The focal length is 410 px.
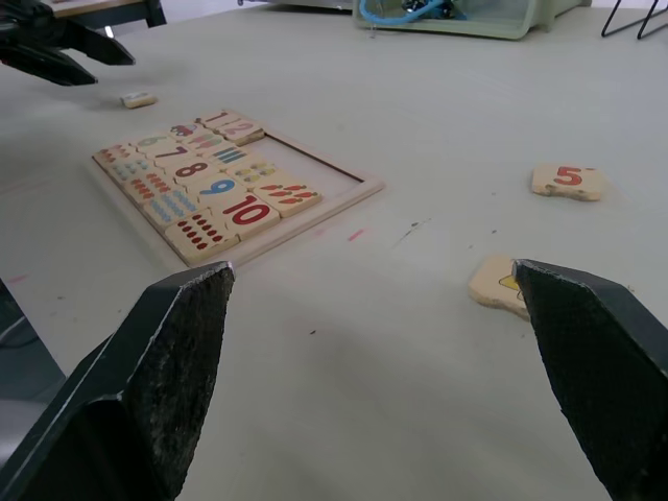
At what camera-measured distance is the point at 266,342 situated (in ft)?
0.530

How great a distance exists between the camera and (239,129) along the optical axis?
32.0 cm

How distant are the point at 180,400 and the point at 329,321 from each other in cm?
10.1

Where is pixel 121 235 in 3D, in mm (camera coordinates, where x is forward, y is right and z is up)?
(229, -120, 8)

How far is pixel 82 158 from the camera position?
320mm

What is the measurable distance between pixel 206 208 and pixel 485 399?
17.5 cm

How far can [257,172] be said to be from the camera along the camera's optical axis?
263 mm

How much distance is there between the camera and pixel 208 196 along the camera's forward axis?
24.4cm

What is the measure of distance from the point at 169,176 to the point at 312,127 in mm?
118

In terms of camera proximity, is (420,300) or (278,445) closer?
(278,445)

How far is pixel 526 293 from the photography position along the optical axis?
95 millimetres

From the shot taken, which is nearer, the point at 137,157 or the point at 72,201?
the point at 72,201

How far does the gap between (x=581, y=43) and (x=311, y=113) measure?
0.329 metres

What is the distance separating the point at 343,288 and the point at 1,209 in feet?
0.798

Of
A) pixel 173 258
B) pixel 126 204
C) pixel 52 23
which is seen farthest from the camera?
pixel 52 23

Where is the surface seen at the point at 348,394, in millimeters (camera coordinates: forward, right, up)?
(141, 5, -50)

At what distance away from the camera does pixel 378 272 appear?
0.619 ft

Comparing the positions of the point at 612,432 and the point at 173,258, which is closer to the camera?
the point at 612,432

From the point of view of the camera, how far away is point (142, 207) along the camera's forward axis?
0.243 meters

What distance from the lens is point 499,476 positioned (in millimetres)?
114

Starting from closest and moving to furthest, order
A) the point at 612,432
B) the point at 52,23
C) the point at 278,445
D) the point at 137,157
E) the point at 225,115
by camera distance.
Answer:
the point at 612,432 < the point at 278,445 < the point at 137,157 < the point at 225,115 < the point at 52,23

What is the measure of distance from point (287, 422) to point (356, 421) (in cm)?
2.3

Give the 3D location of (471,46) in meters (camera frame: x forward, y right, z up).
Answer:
(0.466, 0.159, 0.235)
